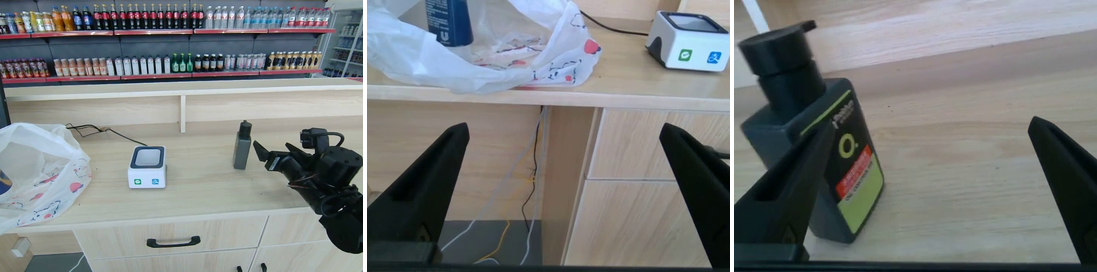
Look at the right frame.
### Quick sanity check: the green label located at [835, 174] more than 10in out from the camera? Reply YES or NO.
NO

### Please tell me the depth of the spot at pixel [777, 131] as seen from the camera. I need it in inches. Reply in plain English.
The estimated depth of the spot at pixel [777, 131] from the camera is 4.6in.

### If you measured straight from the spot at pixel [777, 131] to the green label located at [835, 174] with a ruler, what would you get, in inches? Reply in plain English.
The estimated distance from the green label located at [835, 174] to the spot at pixel [777, 131] is 1.8in.

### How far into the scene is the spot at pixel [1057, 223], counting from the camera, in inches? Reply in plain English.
Seen from the camera, the spot at pixel [1057, 223] lies at a depth of 6.4in.

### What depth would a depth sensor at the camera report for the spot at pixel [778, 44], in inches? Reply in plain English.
Along the camera's viewing axis, the spot at pixel [778, 44] is 4.4in out.

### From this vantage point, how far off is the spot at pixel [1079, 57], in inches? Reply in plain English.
Looking through the camera, the spot at pixel [1079, 57] is about 13.7in away.

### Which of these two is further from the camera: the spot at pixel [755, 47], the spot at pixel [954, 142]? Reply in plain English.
Comparing the spot at pixel [755, 47] with the spot at pixel [954, 142], the object at greater depth is the spot at pixel [954, 142].

